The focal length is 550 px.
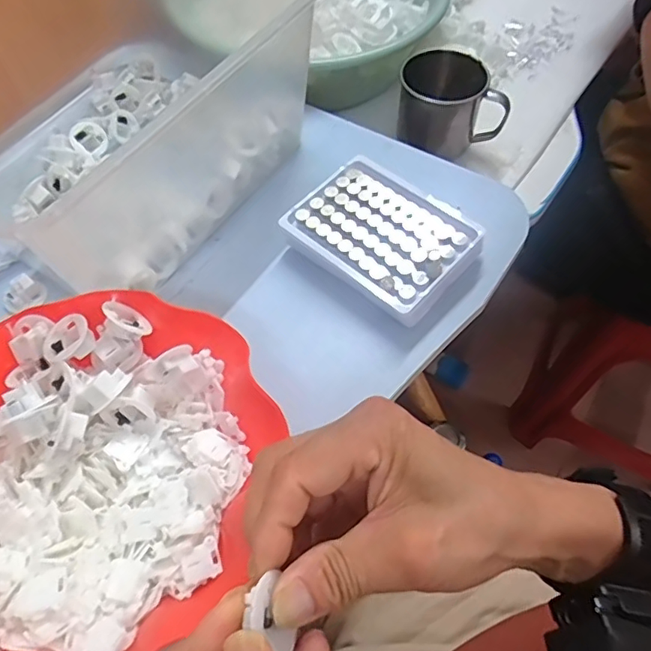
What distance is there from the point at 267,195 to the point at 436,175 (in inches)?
5.89

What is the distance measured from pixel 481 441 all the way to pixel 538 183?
61.7 cm

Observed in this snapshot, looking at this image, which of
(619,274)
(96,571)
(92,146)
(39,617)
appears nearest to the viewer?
(39,617)

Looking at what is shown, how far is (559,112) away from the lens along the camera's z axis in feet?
1.917

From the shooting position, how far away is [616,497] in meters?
0.256

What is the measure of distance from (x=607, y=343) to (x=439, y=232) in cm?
50.5

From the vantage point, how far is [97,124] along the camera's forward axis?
0.510 metres

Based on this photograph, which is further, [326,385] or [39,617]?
[326,385]

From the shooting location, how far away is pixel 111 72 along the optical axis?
1.777ft

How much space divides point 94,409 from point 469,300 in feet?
0.900

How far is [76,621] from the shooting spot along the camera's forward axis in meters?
0.271

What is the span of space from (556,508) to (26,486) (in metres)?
0.277

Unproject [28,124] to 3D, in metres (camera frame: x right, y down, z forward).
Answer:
(-0.294, -0.199, 0.543)

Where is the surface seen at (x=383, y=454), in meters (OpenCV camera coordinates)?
(0.023, 0.051, 0.217)

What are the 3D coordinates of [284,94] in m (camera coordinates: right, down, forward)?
(-0.034, -0.192, 0.457)

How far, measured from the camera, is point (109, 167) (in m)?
0.309

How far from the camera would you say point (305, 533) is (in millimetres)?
256

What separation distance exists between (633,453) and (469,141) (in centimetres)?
66.4

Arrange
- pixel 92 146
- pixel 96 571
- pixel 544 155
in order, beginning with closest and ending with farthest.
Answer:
pixel 96 571
pixel 92 146
pixel 544 155

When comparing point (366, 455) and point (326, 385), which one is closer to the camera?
point (366, 455)

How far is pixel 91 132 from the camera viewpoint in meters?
0.510

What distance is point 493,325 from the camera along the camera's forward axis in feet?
4.091

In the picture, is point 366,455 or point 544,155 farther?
point 544,155
